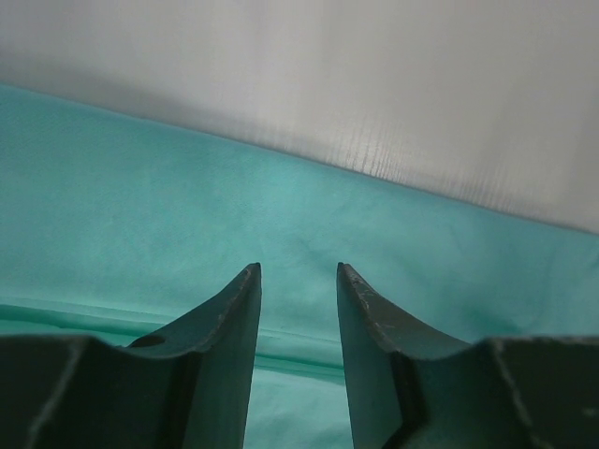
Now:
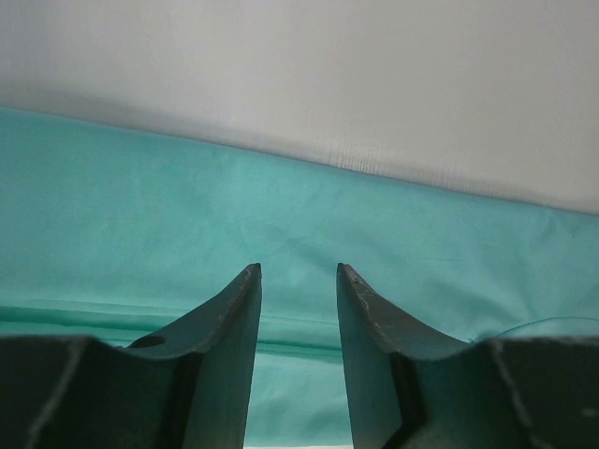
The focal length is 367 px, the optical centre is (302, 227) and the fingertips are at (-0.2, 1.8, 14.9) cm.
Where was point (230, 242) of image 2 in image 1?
[246, 251]
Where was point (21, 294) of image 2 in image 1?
[14, 292]
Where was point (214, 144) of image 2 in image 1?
[236, 141]
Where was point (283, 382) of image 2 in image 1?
[289, 399]
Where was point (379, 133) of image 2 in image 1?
[422, 140]
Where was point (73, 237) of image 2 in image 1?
[73, 234]
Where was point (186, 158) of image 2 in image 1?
[204, 155]
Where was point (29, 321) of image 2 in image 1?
[23, 320]
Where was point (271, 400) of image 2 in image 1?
[275, 416]
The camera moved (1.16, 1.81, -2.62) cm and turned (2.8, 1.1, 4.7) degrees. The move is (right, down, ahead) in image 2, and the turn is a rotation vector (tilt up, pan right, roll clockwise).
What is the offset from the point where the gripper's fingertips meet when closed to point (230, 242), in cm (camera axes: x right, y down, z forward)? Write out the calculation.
Match in image 1: (246, 251)
Lens distortion: small
With the camera's turn undone = (246, 251) rotated by (-2.8, -1.1, -4.7) degrees = (241, 274)
Shift in y = 274 − 242 = 32 px
Pixels from centre = 274 − 227 = 47 px
Depth = (focal length × move down − pixels from centre × move ahead) ÷ shift = (367 × 1.81 − 47 × (-2.62)) ÷ 32 = (664.27 − (-123.14)) ÷ 32 = 787.41 ÷ 32 = 24.6 cm
Right of the camera = (x − centre x) × depth ÷ focal length = (230 − 302) × 24.6 ÷ 367 = -4.8 cm
Down from the camera = (y − centre y) × depth ÷ focal length = (242 − 227) × 24.6 ÷ 367 = 1.0 cm
Offset = (right, down, depth) − fingertips = (-4.8, 1.0, 24.6) − (-0.2, 1.8, 14.9) = (-4.6, -0.8, 9.7) cm
If I closed now, would that point be between the fingertips? no
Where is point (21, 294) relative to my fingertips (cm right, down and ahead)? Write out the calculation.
Match in image 1: (14, 292)
Lens distortion: small
With the camera's turn undone = (14, 292) rotated by (-2.8, -1.1, -4.7) degrees = (6, 336)
Shift in y = 336 − 294 = 42 px
Pixels from centre = 336 − 227 = 109 px
Depth = (focal length × move down − pixels from centre × move ahead) ÷ shift = (367 × 1.81 − 109 × (-2.62)) ÷ 42 = (664.27 − (-285.58)) ÷ 42 = 949.85 ÷ 42 = 22.6 cm
Right of the camera ≈ -17.6 cm
Down from the camera ≈ 4.2 cm
Offset = (right, down, depth) − fingertips = (-17.6, 4.2, 22.6) − (-0.2, 1.8, 14.9) = (-17.4, 2.4, 7.7) cm
If I closed now, would that point be between the fingertips? no
